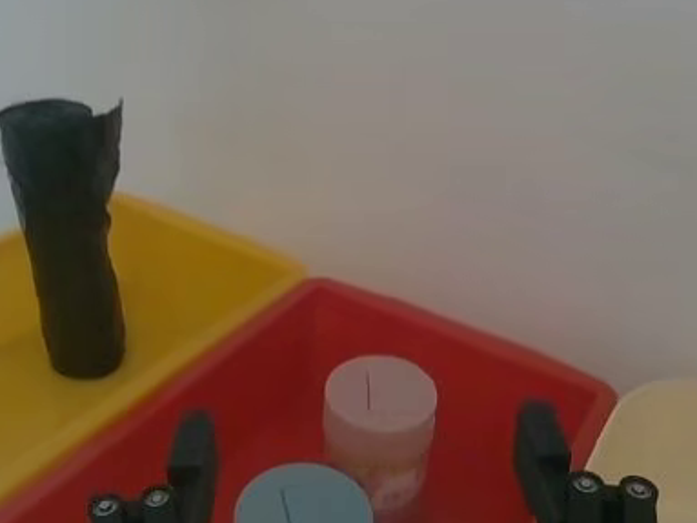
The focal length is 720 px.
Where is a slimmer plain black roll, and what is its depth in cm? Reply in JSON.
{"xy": [71, 241], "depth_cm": 38.5}
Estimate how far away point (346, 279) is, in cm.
51.8
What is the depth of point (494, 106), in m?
0.408
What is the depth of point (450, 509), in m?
0.365
